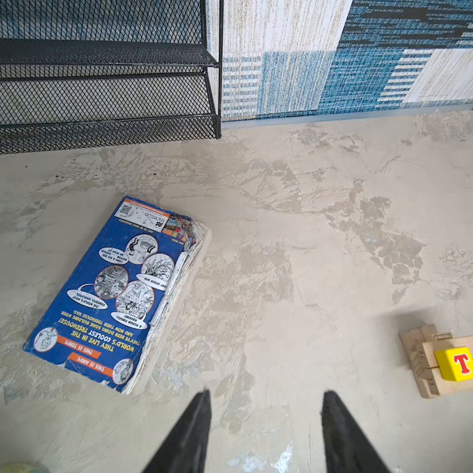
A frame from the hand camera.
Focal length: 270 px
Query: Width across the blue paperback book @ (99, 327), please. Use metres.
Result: Roughly 0.124 metres
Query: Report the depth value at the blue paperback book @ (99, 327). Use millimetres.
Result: Roughly 291 millimetres
